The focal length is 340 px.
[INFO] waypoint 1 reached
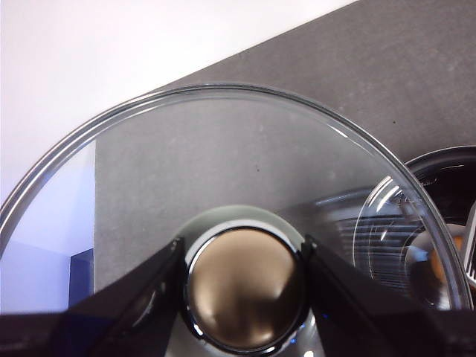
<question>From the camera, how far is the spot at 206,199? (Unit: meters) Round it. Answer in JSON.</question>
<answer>{"answer_m": 0.61}</answer>
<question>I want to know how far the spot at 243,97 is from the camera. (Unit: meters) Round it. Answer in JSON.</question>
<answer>{"answer_m": 0.20}</answer>
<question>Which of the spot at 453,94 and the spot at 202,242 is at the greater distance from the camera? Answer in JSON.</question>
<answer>{"answer": "spot at 453,94"}</answer>
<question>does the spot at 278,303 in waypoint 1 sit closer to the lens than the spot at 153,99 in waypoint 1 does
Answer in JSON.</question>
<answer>{"answer": true}</answer>
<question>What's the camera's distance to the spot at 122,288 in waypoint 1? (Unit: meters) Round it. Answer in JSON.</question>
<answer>{"answer_m": 0.09}</answer>
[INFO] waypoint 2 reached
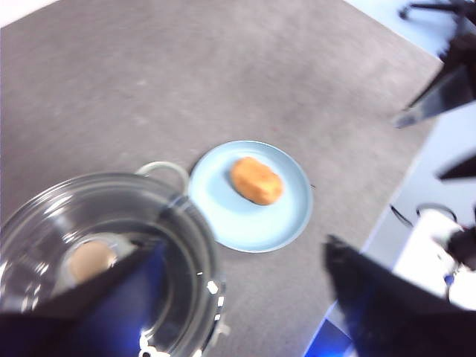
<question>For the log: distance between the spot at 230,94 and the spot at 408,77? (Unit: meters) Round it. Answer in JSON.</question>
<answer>{"answer_m": 0.42}</answer>
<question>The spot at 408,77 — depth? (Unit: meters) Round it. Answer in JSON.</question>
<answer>{"answer_m": 0.78}</answer>
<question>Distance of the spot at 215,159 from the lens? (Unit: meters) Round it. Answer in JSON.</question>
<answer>{"answer_m": 0.59}</answer>
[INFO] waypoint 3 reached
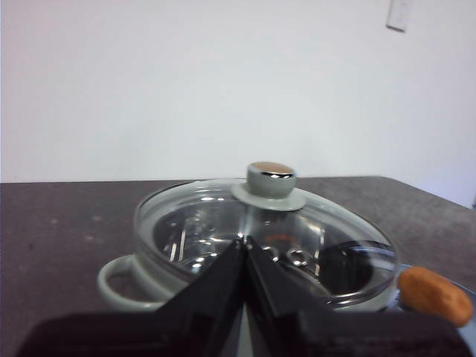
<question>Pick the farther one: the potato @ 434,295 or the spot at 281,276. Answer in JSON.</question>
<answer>{"answer": "potato @ 434,295"}</answer>
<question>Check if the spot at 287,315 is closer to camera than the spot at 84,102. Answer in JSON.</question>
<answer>{"answer": true}</answer>
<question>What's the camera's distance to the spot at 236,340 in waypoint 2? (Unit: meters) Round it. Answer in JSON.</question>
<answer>{"answer_m": 0.47}</answer>
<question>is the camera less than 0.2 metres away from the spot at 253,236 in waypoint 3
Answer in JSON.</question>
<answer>{"answer": false}</answer>
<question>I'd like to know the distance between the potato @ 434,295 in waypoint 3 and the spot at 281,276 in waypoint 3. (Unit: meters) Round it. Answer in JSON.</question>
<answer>{"answer_m": 0.41}</answer>
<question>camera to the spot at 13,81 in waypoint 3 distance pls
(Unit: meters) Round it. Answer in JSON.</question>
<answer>{"answer_m": 0.65}</answer>
